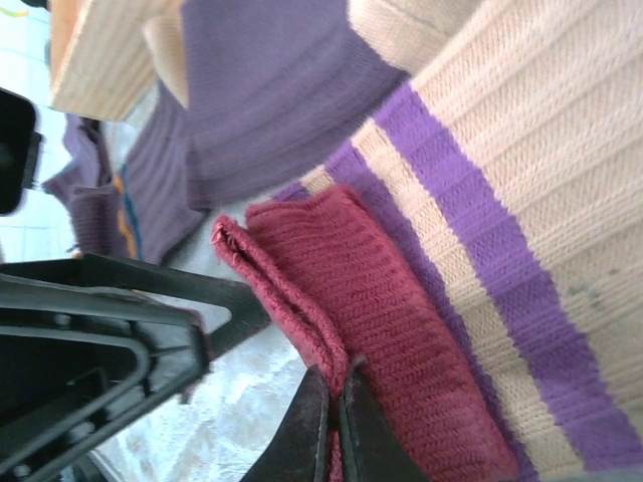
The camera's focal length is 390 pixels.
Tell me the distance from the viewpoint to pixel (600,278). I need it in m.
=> 0.073 meters
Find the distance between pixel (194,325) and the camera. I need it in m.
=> 0.089 meters
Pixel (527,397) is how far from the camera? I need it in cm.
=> 8.3 centimeters
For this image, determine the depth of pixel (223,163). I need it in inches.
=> 6.6 inches
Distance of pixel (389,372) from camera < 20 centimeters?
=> Yes
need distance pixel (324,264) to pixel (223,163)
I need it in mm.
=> 85 millimeters
